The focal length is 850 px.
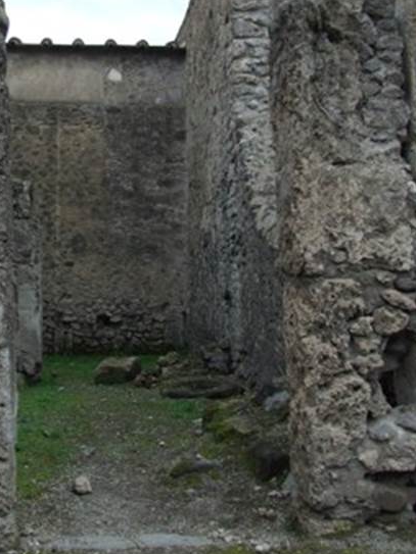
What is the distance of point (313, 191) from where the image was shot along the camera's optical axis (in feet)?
12.9

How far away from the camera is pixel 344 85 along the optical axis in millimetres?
3974

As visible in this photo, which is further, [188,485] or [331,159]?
[188,485]

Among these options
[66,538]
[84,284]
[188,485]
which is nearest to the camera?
[66,538]

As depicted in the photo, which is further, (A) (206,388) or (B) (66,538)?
(A) (206,388)

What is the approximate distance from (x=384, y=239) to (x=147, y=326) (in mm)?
10089

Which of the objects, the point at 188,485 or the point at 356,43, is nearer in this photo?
the point at 356,43

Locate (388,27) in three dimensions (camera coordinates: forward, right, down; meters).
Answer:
(4.07, 0.87, -1.21)

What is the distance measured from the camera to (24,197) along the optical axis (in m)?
9.75

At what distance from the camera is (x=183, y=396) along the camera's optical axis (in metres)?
8.70

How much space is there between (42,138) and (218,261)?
5.08m

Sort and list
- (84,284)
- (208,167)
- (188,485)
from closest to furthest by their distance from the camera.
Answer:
(188,485) → (208,167) → (84,284)

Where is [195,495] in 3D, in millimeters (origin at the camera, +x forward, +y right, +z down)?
(4967, -76, 1241)

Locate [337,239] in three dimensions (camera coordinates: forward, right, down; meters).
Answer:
(3.92, 0.59, -0.18)

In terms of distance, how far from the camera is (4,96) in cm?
378

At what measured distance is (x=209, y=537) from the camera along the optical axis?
396 cm

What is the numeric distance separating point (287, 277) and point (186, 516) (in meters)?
1.43

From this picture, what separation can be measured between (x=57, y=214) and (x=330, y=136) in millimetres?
10486

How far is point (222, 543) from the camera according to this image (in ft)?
12.5

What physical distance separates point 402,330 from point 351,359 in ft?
0.92

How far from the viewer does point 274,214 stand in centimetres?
820

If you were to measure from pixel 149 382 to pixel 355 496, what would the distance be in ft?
20.0

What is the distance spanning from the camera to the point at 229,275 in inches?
384
